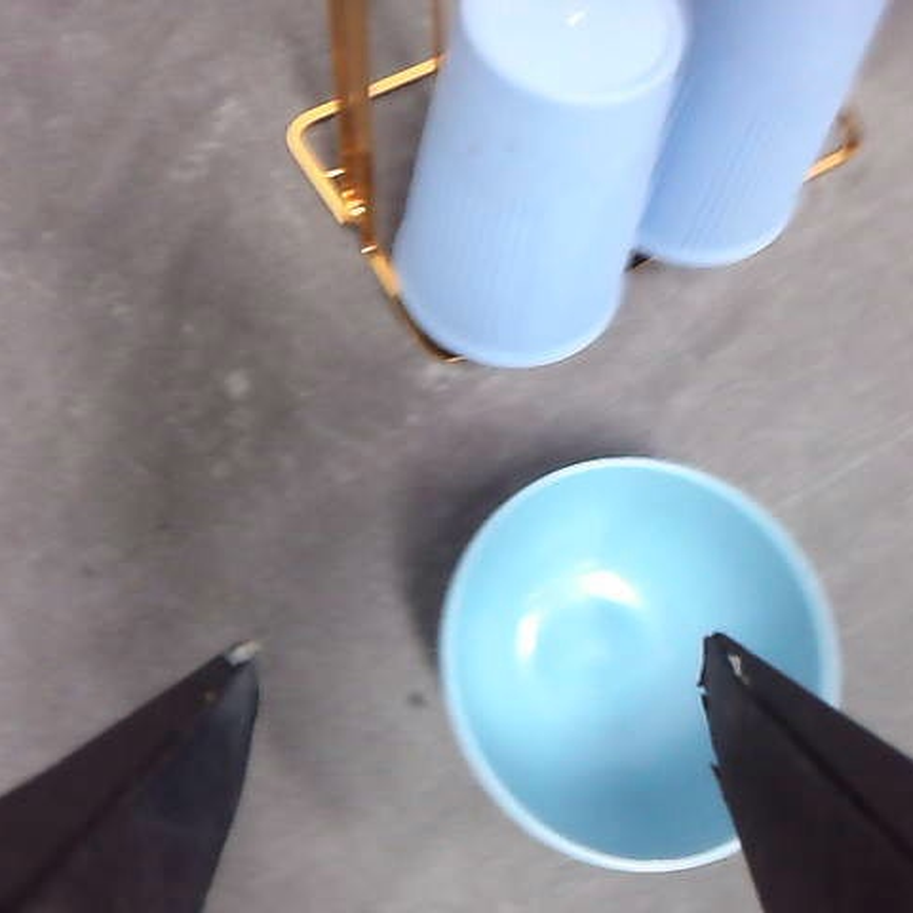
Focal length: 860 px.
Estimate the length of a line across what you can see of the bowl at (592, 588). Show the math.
Actual size ~ 12.4 cm
Opposite edges: (518, 821), (740, 493)
Size in the image = sqrt((740 - 518)**2 + (821 - 493)**2) = 396 px
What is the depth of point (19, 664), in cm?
29.8
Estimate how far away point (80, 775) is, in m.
0.087
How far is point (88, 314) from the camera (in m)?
0.342
